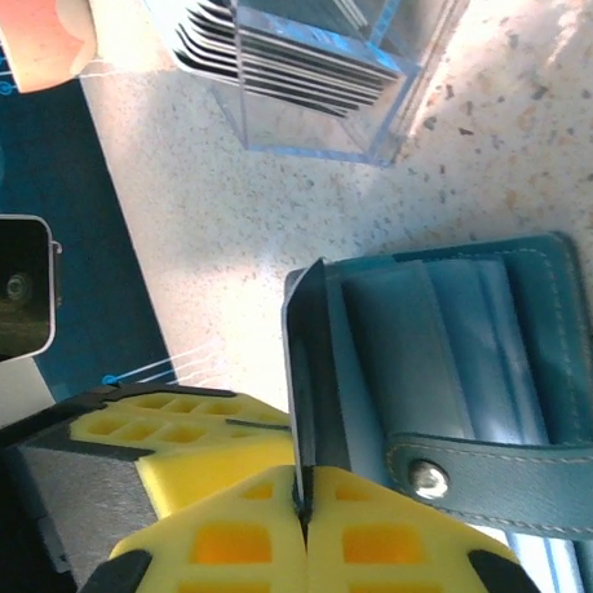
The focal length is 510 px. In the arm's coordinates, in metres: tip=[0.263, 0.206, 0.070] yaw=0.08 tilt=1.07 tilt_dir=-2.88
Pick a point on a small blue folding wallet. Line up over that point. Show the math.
Small blue folding wallet: at (469, 368)
Spot straight below the gripper: (474, 411)
Offset right in the picture ≈ -0.005 m
Offset up in the picture ≈ 0.007 m
Picture right, in the arm's axes = (cos(yaw), sin(yaw)) = (cos(0.08), sin(0.08)) = (0.997, 0.080)
Picture up, in the arm's axes = (-sin(yaw), cos(yaw)) = (-0.080, 0.997)
Move = offset right * picture right + offset up * picture up = -0.005 * (0.997, 0.080) + 0.007 * (-0.080, 0.997) = (-0.006, 0.007) m
Target = tip + move = (0.263, 0.206) + (-0.006, 0.007) = (0.257, 0.213) m
Distance to move = sqrt((-0.006)^2 + 0.007^2) = 0.009 m
Lined up before the move (within 0.02 m)? 0.009 < 0.02, so yes
